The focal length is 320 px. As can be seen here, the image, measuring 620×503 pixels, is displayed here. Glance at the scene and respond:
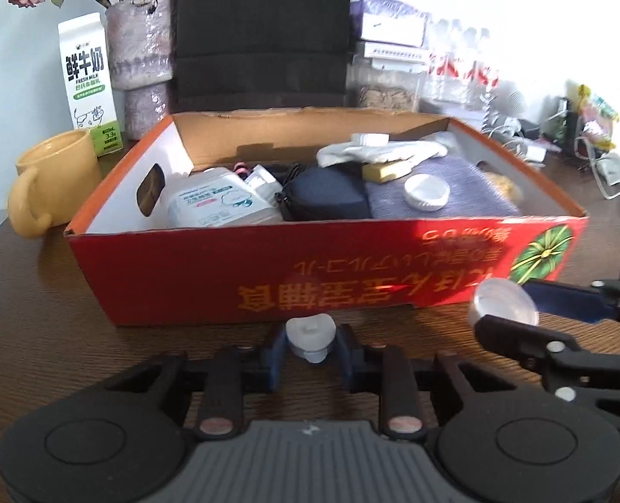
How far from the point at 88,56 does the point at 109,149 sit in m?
0.15

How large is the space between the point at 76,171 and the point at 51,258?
0.296ft

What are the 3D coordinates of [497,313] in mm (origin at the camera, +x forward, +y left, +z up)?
(145, -97, -32)

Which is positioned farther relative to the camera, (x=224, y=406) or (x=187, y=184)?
(x=187, y=184)

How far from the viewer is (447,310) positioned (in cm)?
19.2

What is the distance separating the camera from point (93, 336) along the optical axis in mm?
165

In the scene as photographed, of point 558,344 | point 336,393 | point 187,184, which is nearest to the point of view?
point 558,344

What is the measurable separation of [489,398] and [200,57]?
500 millimetres

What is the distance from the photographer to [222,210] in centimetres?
19.8

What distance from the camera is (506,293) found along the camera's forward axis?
15.2 cm

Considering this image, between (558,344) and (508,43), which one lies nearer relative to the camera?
(558,344)

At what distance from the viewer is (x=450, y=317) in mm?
188

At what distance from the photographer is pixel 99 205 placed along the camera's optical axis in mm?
159

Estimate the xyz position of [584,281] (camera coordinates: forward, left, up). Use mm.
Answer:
(217, -253, -28)

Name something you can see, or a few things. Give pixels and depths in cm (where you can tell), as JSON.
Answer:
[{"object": "brown table", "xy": [33, 310]}, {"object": "red cardboard box", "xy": [314, 262], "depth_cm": 15.3}, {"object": "small white heart-shaped cap", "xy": [311, 338], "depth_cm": 15.2}]

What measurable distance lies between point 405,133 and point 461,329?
250 millimetres

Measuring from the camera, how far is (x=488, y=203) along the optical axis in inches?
7.43

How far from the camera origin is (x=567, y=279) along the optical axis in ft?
0.72
